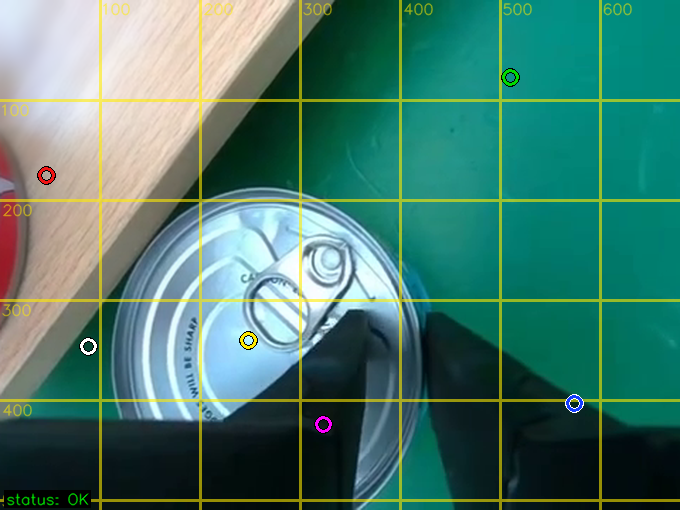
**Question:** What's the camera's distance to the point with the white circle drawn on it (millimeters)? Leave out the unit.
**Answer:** 169

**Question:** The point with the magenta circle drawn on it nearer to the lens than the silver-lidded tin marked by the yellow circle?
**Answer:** Yes

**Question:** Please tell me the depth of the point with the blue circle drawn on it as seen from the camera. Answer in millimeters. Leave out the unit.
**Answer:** 65

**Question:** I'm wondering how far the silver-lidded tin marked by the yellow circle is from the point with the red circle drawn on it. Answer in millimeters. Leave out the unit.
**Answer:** 71

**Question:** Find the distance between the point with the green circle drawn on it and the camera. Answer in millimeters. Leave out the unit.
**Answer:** 127

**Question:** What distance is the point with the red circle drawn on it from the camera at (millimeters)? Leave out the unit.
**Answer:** 123

